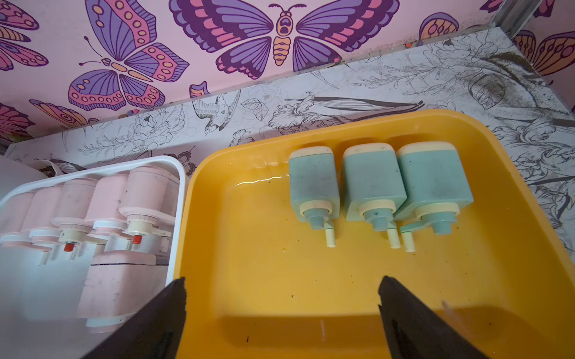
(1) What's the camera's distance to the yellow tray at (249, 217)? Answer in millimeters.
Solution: 306 mm.
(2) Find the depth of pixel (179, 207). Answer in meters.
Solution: 0.252 m.
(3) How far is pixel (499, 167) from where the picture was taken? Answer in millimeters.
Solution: 199 mm.
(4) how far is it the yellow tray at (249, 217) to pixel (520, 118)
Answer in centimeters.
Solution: 40.5 cm.
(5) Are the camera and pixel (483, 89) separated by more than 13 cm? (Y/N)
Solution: Y.
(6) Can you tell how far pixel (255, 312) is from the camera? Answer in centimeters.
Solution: 25.4 cm.
